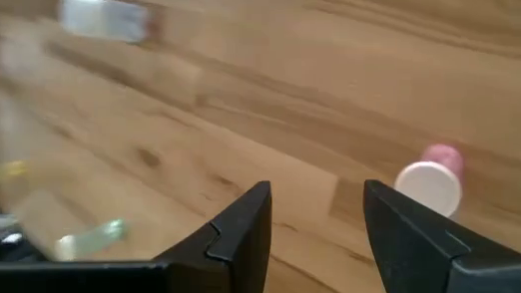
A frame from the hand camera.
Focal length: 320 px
- gap fingertips the pink bottle at [430, 182]: 2.5 inches
